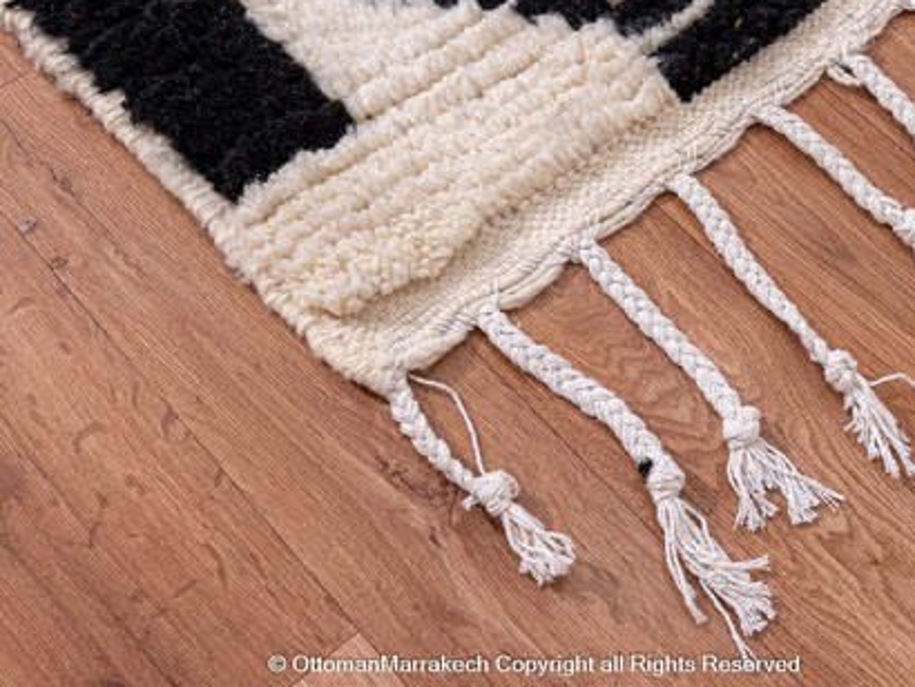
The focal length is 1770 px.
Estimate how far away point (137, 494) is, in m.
0.63
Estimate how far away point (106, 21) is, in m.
0.71
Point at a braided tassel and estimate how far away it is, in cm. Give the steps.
Pixel: (659, 482)
Edges: (489, 304), (762, 625)
Size in pixels = √((762 - 489)² + (625 - 304)²) = 421 px
Actual size ≈ 15.0 cm
Distance from the camera = focal length × actual size / size in pixels = 1770 × 15.0 / 421 = 63.1 cm
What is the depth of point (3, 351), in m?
0.65
